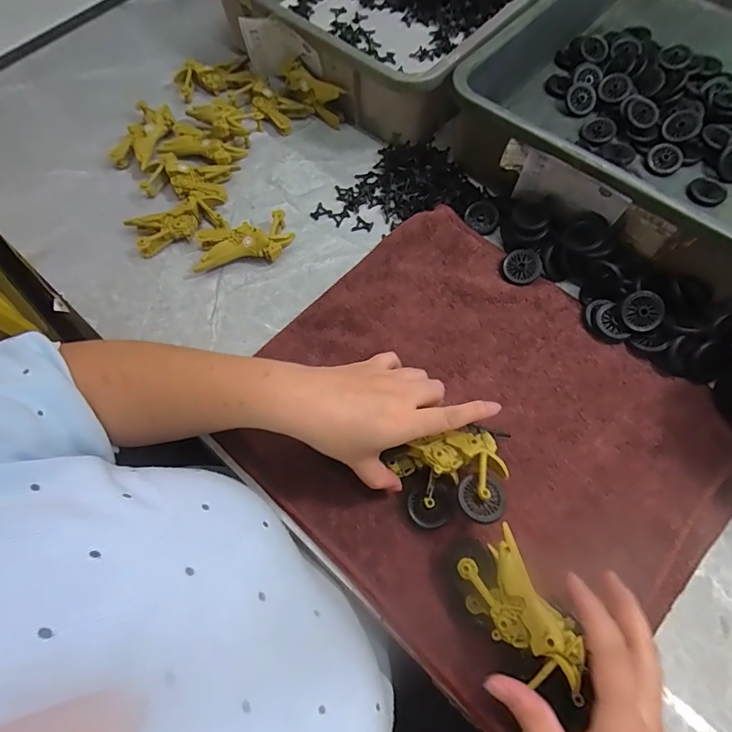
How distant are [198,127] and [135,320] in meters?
0.283

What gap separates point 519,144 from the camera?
1.403ft

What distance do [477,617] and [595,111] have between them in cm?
57.9

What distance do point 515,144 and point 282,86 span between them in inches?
12.91

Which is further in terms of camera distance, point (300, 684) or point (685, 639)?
point (685, 639)

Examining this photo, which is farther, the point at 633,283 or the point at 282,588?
the point at 633,283

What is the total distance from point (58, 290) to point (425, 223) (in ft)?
1.319

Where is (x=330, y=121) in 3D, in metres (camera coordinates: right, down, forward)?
(-0.044, -0.308, 0.554)

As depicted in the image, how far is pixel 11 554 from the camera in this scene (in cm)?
18.8

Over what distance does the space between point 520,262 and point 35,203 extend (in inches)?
23.02

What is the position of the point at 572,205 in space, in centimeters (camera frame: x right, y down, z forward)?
(20.9, -16.3, 44.5)

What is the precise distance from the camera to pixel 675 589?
1.111 feet

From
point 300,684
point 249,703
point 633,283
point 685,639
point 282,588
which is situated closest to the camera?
point 249,703

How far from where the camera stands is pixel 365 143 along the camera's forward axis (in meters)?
0.545

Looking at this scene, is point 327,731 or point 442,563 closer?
point 327,731

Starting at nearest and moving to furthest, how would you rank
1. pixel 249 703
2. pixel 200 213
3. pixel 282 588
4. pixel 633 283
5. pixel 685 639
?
pixel 249 703
pixel 282 588
pixel 685 639
pixel 633 283
pixel 200 213

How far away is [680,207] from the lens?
375 mm

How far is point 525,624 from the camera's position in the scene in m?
0.296

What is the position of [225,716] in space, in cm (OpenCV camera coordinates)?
(-6.2, 15.6, 19.5)

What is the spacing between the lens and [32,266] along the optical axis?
48.7 centimetres

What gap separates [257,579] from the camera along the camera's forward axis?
0.837ft

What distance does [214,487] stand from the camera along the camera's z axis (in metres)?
0.294

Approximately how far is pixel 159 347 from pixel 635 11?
0.797 m
